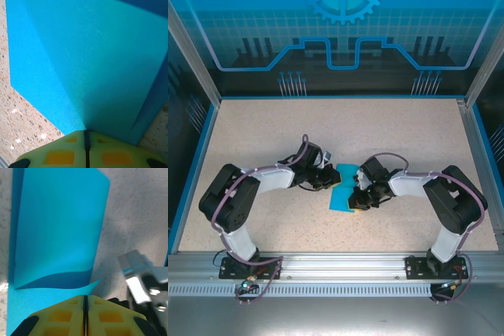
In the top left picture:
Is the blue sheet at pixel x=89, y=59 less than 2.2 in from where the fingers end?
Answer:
yes
